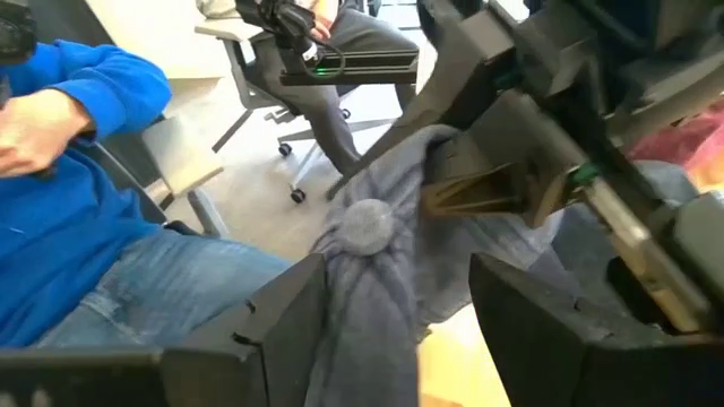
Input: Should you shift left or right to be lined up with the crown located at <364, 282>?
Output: Left
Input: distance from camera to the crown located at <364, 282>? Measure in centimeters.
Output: 10.2 cm
